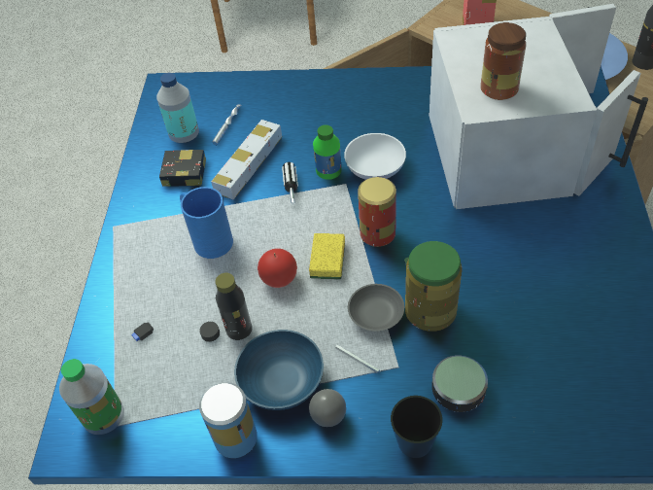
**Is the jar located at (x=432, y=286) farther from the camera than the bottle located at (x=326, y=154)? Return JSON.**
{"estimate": false}

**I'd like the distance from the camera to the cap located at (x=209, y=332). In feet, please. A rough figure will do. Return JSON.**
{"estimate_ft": 4}

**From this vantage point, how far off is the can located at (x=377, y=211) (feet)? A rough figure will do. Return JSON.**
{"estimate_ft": 4}

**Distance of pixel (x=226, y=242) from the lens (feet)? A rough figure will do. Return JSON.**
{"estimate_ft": 4}

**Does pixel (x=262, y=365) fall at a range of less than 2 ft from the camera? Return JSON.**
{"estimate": false}

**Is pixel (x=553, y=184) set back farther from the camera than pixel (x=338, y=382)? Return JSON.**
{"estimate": true}

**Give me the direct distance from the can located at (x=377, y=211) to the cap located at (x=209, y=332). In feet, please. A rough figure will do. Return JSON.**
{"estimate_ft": 1}

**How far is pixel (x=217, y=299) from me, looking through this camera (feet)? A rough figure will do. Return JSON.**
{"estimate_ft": 4}

